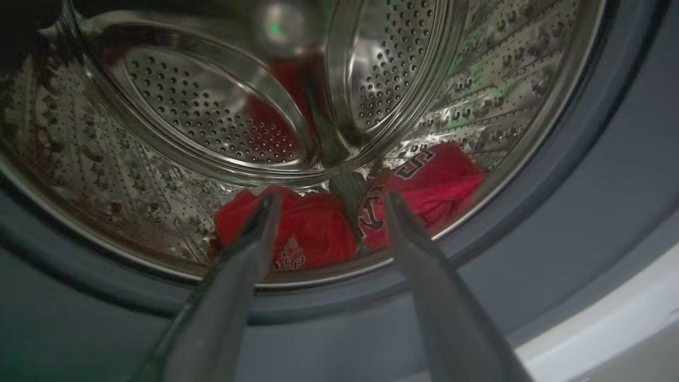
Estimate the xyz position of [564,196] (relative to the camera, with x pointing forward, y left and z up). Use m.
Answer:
(0.154, -0.138, -0.008)

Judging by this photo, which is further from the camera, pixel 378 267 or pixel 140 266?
pixel 378 267

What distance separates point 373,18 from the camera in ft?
1.334

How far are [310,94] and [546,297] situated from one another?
414mm

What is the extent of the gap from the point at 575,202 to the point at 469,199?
75 mm

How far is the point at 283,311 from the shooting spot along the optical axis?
0.191 meters

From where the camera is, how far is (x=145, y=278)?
0.155 meters

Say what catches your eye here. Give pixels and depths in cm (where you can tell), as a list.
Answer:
- clothes [315,231]: 33.0 cm
- drum [211,121]

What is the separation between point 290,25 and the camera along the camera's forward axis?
394 millimetres

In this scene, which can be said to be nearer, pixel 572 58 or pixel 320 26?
pixel 572 58

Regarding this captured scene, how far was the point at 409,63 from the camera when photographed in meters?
0.427

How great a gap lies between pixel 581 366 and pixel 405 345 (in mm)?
146

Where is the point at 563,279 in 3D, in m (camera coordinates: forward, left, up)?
(0.140, -0.126, -0.054)

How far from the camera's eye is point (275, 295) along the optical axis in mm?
202

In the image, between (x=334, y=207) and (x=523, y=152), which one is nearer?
(x=523, y=152)

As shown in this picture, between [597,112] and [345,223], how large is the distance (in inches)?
10.16

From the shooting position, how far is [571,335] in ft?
0.612

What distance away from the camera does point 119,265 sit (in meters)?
0.148
